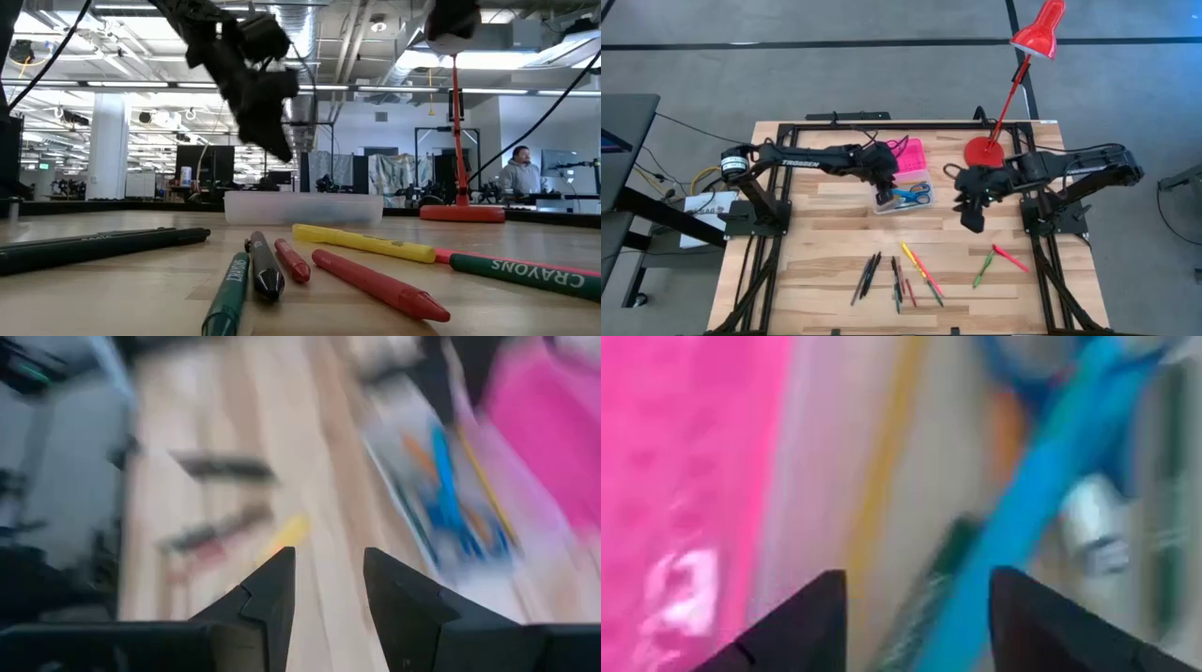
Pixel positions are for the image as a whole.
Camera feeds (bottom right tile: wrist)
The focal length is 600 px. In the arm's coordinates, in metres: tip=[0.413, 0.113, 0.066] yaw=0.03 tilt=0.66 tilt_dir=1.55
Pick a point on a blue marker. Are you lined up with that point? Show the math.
Blue marker: pixel (1011, 546)
Where the gripper would land if it went straight down: (899, 625)
Gap right in the image ~ 0.029 m
Gap up in the image ~ 0.019 m
Image right, in the arm's axes = (cos(yaw), sin(yaw)) = (cos(0.03), sin(0.03)) = (1.000, 0.030)
Image up, in the arm's axes = (-sin(yaw), cos(yaw)) = (-0.030, 1.000)
Move = gap right * image right + gap up * image up = 0.029 * (1.000, 0.030) + 0.019 * (-0.030, 1.000) = (0.028, 0.020) m
Target = tip + move = (0.413, 0.113) + (0.028, 0.020) = (0.441, 0.133) m
Distance to move = sqrt(0.028**2 + 0.020**2) = 0.034 m
Lined up (within 0.02 m)? 0.034 >= 0.02, so no
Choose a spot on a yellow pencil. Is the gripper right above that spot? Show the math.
Yellow pencil: pixel (892, 417)
Where the gripper would land if it went straight down: (899, 625)
Gap right in the image ~ -0.001 m
Gap up in the image ~ 0.062 m
Image right, in the arm's axes = (cos(yaw), sin(yaw)) = (cos(0.03), sin(0.03)) = (1.000, 0.030)
Image up, in the arm's axes = (-sin(yaw), cos(yaw)) = (-0.030, 1.000)
Move = gap right * image right + gap up * image up = -0.001 * (1.000, 0.030) + 0.062 * (-0.030, 1.000) = (-0.003, 0.062) m
Target = tip + move = (0.413, 0.113) + (-0.003, 0.062) = (0.410, 0.175) m
Distance to move = sqrt((-0.003)**2 + 0.062**2) = 0.062 m
Lined up (within 0.02 m)? 0.062 >= 0.02, so no
